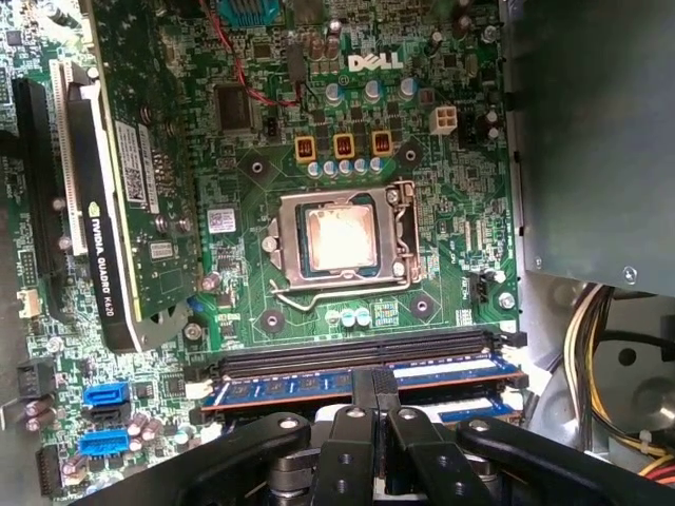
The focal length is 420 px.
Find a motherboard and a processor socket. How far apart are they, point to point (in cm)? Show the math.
Motherboard: at (251, 178), depth ≈ 20.1 cm
Processor socket: at (333, 239), depth ≈ 20.1 cm
Gap across the image ≈ 5.0 cm
Depth gap = 20.1 − 20.1 = 0.0 cm
Total distance = √(gap across the image² + depth gap²) = √(5.0² + 0.0²) = 5.0 cm
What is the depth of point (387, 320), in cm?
20.9
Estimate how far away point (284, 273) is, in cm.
20.1
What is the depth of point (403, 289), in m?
0.208
